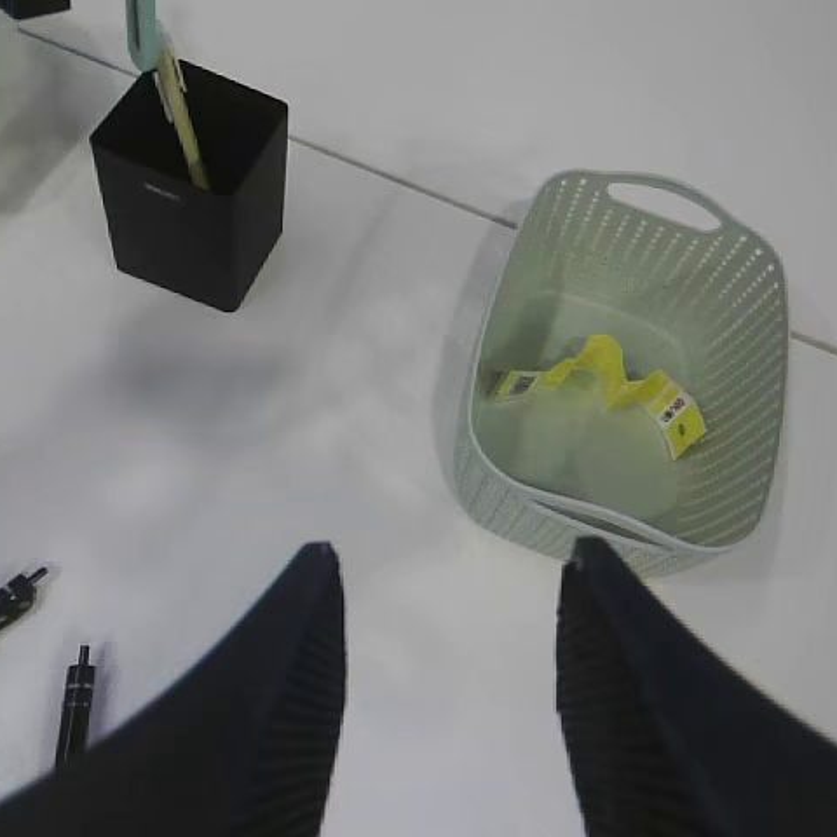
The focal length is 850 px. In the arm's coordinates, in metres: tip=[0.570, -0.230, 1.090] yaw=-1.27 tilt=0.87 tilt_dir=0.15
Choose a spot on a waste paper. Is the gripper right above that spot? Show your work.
Waste paper: at (607, 353)
Where the gripper would land: (315, 719)
Offset right in the image ≈ 0.155 m
Offset up in the image ≈ 0.195 m
Image right, in the arm's axes = (cos(yaw), sin(yaw)) = (cos(-1.27), sin(-1.27)) = (0.296, -0.955)
Image up, in the arm's axes = (-sin(yaw), cos(yaw)) = (0.955, 0.296)
Move = offset right * image right + offset up * image up = 0.155 * (0.296, -0.955) + 0.195 * (0.955, 0.296) = (0.232, -0.090) m
Target = tip + move = (0.570, -0.230) + (0.232, -0.090) = (0.802, -0.320) m
Distance to move = sqrt(0.232^2 + (-0.090)^2) = 0.249 m
Lined up (within 0.02 m)? 0.249 >= 0.02, so no
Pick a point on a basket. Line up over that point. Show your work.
Basket: at (733, 264)
Where the gripper would land: (315, 719)
Offset right in the image ≈ 0.222 m
Offset up in the image ≈ 0.241 m
Image right, in the arm's axes = (cos(yaw), sin(yaw)) = (cos(-1.27), sin(-1.27)) = (0.296, -0.955)
Image up, in the arm's axes = (-sin(yaw), cos(yaw)) = (0.955, 0.296)
Move = offset right * image right + offset up * image up = 0.222 * (0.296, -0.955) + 0.241 * (0.955, 0.296) = (0.296, -0.141) m
Target = tip + move = (0.570, -0.230) + (0.296, -0.141) = (0.866, -0.371) m
Distance to move = sqrt(0.296^2 + (-0.141)^2) = 0.328 m
Already lined up (within 0.02 m)? 0.328 >= 0.02, so no
